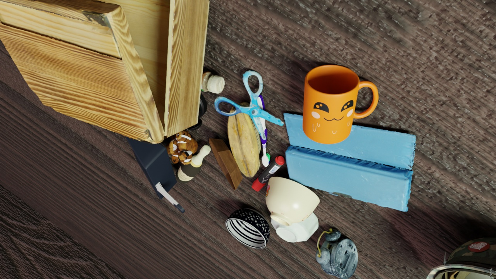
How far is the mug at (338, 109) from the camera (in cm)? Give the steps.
Edges: (333, 64), (333, 144)
True span parallel to the image plane: about 12.2 cm
Span in pixels = 144 - 64 = 80 px
Focal length: about 360 px
Distance = focal length * true span / span in pixels = 360 * 12.2 / 80 = 54.9 cm
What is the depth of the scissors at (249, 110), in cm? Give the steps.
Edges: (242, 79), (283, 124)
True span parallel to the image plane: about 11.3 cm
Span in pixels = sqrt((283 - 242)^2 + (124 - 79)^2) = 61 px
Distance = focal length * true span / span in pixels = 360 * 11.3 / 61 = 66.7 cm
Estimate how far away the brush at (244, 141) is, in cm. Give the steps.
Edges: (237, 114), (252, 177)
True span parallel to the image plane: about 13.5 cm
Span in pixels = sqrt((252 - 237)^2 + (177 - 114)^2) = 65 px
Distance = focal length * true span / span in pixels = 360 * 13.5 / 65 = 74.8 cm
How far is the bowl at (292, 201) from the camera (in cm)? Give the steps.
Edges: (265, 201), (319, 201)
True span parallel to the image plane: about 11.5 cm
Span in pixels = 319 - 265 = 54 px
Distance = focal length * true span / span in pixels = 360 * 11.5 / 54 = 76.7 cm
